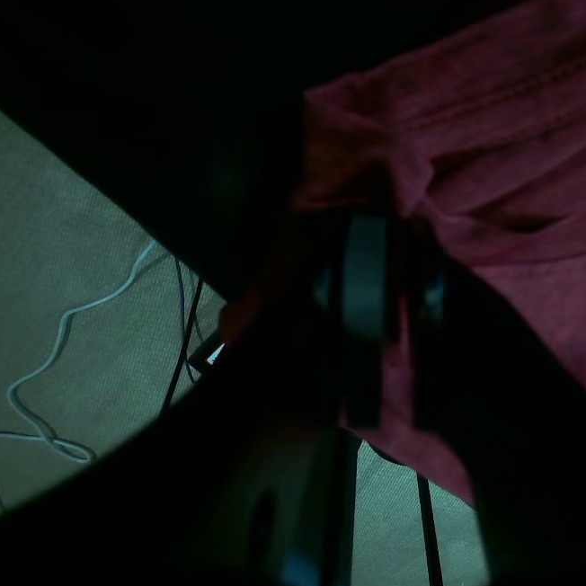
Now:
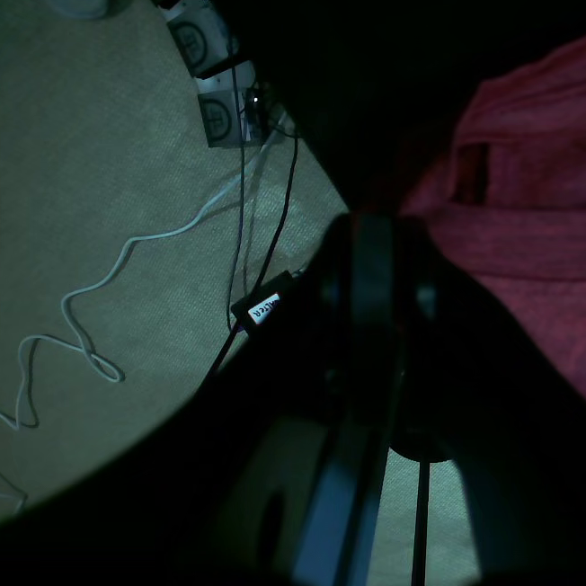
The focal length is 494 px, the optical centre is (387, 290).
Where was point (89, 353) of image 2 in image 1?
[51, 440]
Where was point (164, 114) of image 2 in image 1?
[70, 176]
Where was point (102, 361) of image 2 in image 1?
[67, 444]
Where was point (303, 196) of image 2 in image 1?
hidden
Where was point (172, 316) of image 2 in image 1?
[130, 382]
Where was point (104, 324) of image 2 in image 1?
[60, 406]
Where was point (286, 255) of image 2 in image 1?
hidden
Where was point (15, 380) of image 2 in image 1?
out of view
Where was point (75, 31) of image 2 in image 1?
out of view
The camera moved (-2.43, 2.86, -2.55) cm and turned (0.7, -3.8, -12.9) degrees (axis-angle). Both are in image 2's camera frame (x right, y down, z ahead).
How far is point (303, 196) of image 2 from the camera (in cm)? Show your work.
Same point in image 1: hidden, so can't triangulate
Depth by eye ≈ 96.4 cm
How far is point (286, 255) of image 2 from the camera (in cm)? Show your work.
Same point in image 1: hidden, so can't triangulate
Depth by eye ≈ 101.0 cm
